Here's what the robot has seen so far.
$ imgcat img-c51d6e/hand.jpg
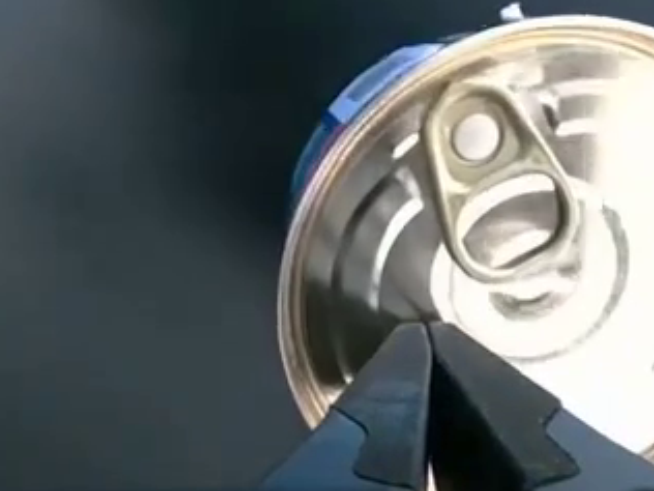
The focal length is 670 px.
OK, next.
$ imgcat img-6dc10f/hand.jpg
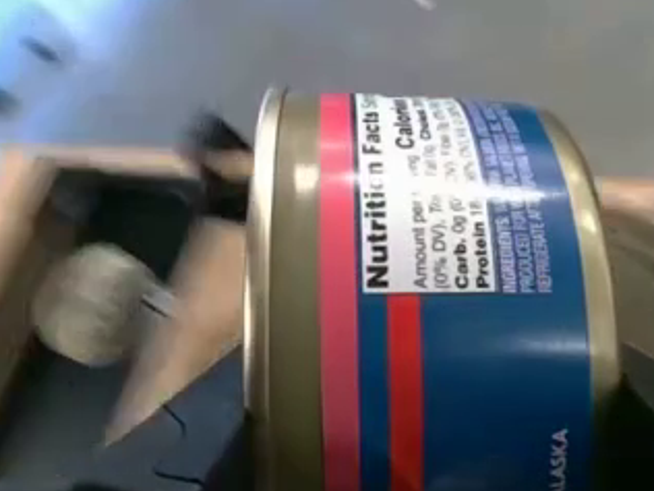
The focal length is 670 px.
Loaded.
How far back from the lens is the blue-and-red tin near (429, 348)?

7.6 cm

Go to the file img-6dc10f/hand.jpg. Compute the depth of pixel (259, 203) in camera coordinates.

8.4 cm

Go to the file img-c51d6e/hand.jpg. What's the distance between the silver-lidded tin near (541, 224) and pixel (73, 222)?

9.3 cm

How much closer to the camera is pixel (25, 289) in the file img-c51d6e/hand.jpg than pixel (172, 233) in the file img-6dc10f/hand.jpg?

43.8 cm

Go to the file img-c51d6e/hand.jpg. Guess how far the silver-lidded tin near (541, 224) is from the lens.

11.2 cm

